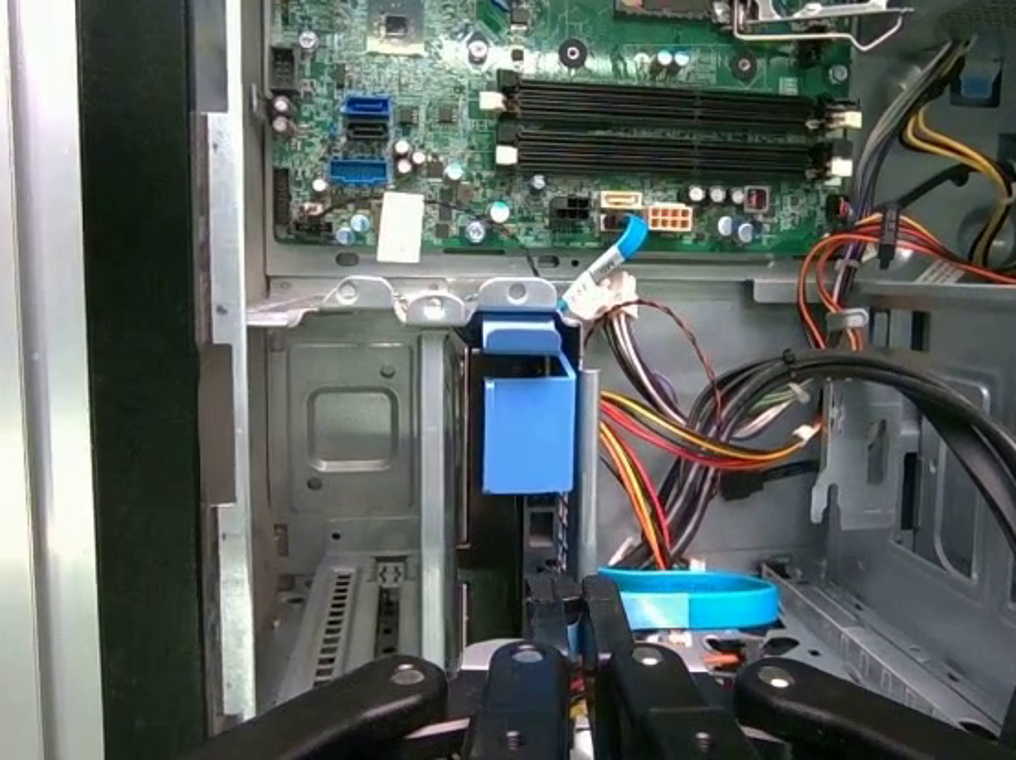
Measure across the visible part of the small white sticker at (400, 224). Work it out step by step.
Actual size: about 2.4 cm
Endpoints: (398, 263), (402, 193)
Size in pixels = sqrt((402 - 398)^2 + (263 - 193)^2) = 70 px
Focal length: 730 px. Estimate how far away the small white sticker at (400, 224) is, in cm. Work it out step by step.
Depth = focal length * actual size / size in pixels = 730 * 2.4 / 70 = 25.0 cm
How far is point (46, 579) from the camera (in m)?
0.299
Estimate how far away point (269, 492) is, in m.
0.299
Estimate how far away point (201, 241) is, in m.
0.137
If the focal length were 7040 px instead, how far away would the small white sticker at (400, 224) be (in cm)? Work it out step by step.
Depth = focal length * actual size / size in pixels = 7040 * 2.4 / 70 = 241.4 cm
